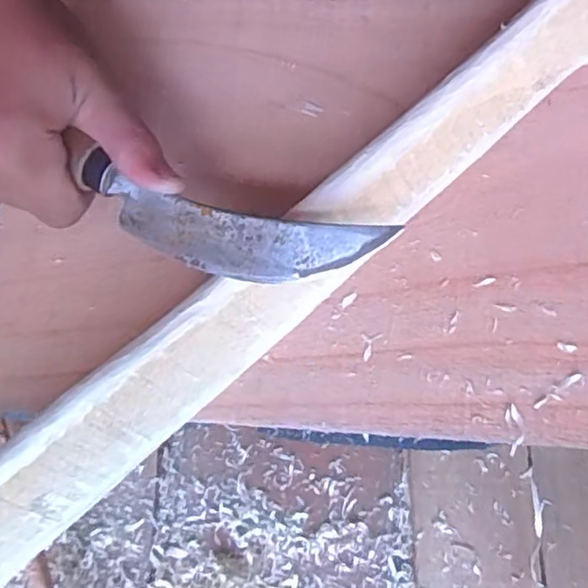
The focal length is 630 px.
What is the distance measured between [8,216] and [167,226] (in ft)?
0.316

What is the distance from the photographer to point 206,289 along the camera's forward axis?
23.5 cm

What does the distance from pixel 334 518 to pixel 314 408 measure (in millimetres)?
227

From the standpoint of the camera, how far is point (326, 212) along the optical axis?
0.773 ft

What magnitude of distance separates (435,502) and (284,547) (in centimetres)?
11.0

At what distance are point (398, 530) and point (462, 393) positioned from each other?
0.234m

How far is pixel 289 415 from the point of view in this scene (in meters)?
0.257

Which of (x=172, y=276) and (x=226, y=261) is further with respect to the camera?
(x=172, y=276)

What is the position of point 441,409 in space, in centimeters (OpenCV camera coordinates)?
(5.9, 4.5, 24.9)

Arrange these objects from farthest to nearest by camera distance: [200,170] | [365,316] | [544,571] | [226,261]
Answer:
[544,571], [200,170], [365,316], [226,261]

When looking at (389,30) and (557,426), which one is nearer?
(557,426)

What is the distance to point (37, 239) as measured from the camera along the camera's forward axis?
289 millimetres

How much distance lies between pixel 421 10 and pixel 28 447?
0.248 metres

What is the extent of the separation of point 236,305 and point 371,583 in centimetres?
29.3

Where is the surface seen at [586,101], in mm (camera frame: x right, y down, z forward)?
(131, -86, 264)

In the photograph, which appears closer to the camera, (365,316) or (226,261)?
(226,261)

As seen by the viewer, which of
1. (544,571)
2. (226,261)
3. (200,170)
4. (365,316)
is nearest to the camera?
(226,261)

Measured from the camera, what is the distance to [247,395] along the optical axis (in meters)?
0.261

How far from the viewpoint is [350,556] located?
1.468 ft

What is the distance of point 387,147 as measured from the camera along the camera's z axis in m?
0.234

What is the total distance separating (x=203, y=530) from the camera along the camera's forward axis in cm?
45.8

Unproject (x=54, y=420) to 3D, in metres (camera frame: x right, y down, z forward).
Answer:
(-0.083, 0.043, 0.229)

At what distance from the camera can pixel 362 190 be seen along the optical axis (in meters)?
0.236
